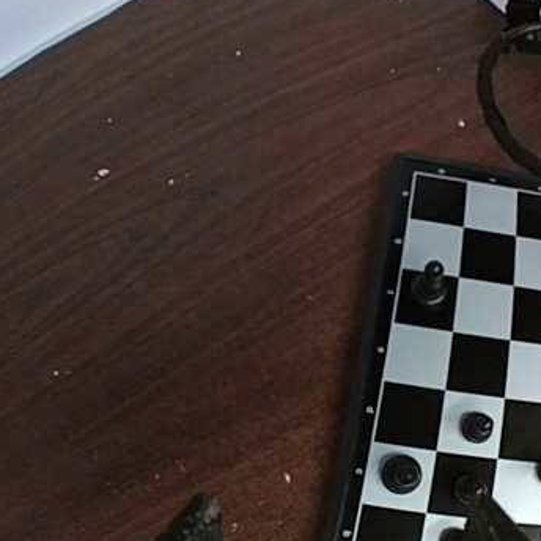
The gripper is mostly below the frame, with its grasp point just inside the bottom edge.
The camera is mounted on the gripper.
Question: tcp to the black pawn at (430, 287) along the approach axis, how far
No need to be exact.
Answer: To be level with the black pawn at (430, 287), the gripper must still advance 0.17 metres.

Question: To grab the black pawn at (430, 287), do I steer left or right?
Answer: For alignment with the black pawn at (430, 287), the direction of travel is right.

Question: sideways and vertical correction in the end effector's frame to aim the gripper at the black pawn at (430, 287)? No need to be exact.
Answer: Aligning the claw with the black pawn at (430, 287) in the gripper frame takes 0.04 metres to the right and 0.04 metres down.

